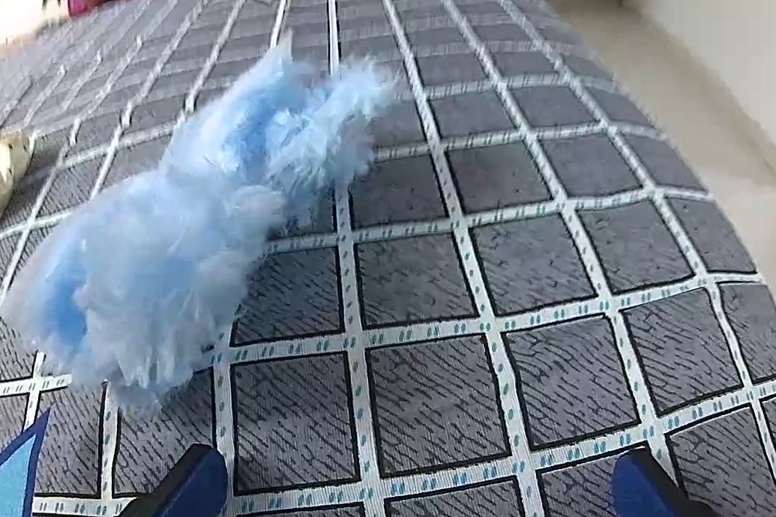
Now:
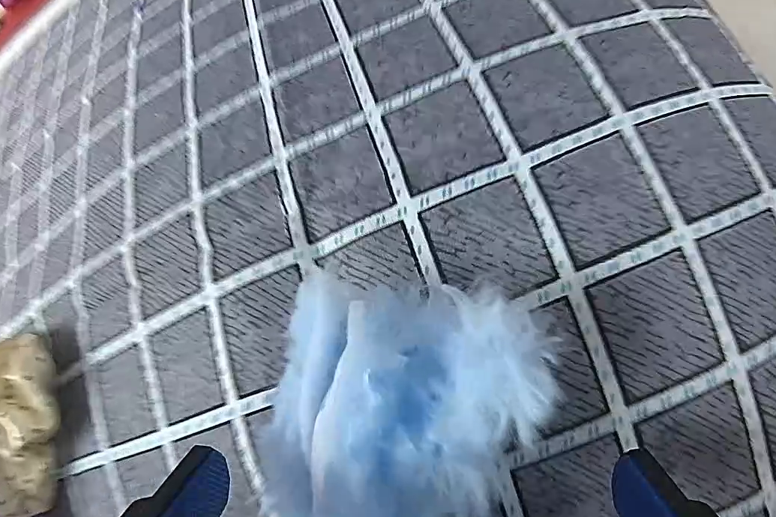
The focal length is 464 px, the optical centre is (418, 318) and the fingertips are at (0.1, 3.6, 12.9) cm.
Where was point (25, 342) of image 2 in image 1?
[21, 137]
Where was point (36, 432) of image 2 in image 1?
out of view
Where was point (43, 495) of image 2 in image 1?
out of view
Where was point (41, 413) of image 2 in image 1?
out of view
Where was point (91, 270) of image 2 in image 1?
[94, 116]
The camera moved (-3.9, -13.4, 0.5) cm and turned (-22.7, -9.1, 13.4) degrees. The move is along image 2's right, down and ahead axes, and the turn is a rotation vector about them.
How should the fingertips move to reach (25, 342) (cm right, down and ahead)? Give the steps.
In image 1: (21, 137)
Lens distortion: too large to triangulate
Depth by eye: about 18.6 cm
Right of the camera: about -21.6 cm
Down from the camera: about 1.3 cm
From the fingertips = (right, down, depth) - fingertips = (-21.6, 1.3, 18.6) - (0.1, 3.6, 12.9) = (-21.7, -2.3, 5.7) cm
Is that point where the fingertips would close? no
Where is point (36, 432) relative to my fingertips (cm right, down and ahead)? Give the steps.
In image 1: out of view, so can't triangulate
Depth by eye: about 17.1 cm
Right of the camera: about -19.5 cm
Down from the camera: about 5.8 cm
From the fingertips = (right, down, depth) - fingertips = (-19.5, 5.8, 17.1) - (0.1, 3.6, 12.9) = (-19.6, 2.2, 4.2) cm
Is that point where the fingertips would close? no
